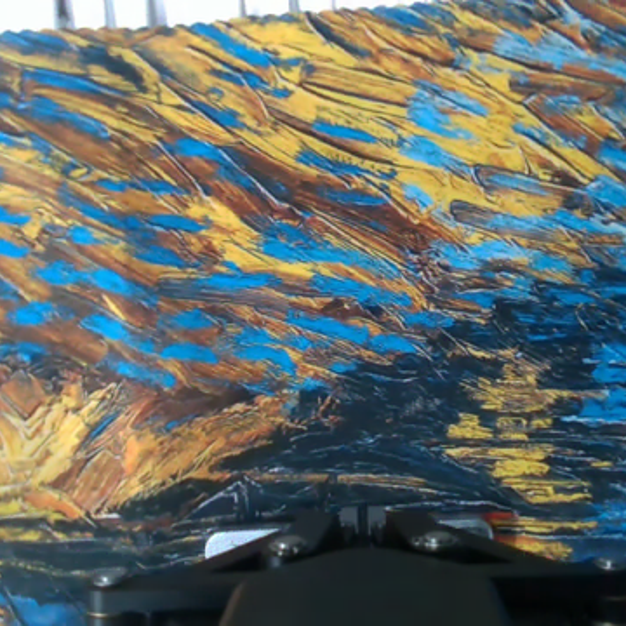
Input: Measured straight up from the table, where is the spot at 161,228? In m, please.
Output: The spot at 161,228 is 0.00 m above the table.
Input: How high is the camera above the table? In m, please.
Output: The camera is 0.34 m above the table.
